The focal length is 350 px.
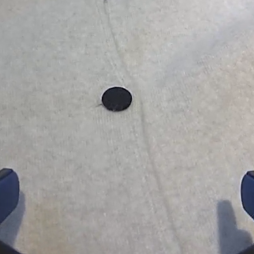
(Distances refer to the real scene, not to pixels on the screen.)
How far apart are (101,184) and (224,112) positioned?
0.296 ft

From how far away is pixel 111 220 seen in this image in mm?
164

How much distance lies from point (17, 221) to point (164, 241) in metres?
0.071

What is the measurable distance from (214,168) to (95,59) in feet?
0.361

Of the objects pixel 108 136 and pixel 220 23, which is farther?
pixel 220 23

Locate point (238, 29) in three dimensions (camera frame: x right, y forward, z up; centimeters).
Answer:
(8.5, 24.8, 7.3)

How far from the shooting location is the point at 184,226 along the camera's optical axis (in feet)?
0.538

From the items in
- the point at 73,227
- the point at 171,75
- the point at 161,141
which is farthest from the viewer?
the point at 171,75

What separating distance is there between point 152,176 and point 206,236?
4.3 centimetres

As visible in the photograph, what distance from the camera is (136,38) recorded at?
9.93 inches

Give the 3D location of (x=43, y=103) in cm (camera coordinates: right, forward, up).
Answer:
(-5.1, 21.0, 1.4)

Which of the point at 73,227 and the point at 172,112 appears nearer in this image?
the point at 73,227

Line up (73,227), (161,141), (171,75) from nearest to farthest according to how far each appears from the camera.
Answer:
(73,227) < (161,141) < (171,75)

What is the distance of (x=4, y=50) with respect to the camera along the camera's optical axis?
0.769 feet

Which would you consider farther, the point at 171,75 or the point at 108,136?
the point at 171,75

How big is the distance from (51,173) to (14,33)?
123 mm

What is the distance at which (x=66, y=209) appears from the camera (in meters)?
0.167

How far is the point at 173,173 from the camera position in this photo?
185mm

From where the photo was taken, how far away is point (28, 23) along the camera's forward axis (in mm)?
255

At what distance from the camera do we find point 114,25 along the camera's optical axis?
0.855ft

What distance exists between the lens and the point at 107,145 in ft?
0.639

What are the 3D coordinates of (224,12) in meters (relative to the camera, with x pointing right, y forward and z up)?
(0.081, 0.272, 0.094)

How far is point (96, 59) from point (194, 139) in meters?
0.089
